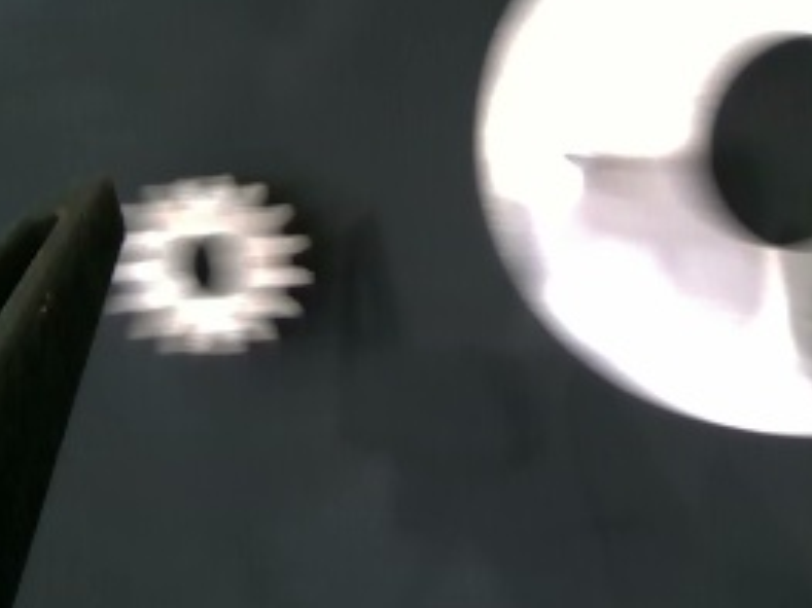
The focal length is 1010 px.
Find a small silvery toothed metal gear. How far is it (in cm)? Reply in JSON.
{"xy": [208, 270], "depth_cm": 23.6}
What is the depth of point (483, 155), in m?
0.24
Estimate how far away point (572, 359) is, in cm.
24.6
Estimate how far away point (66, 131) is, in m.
0.26
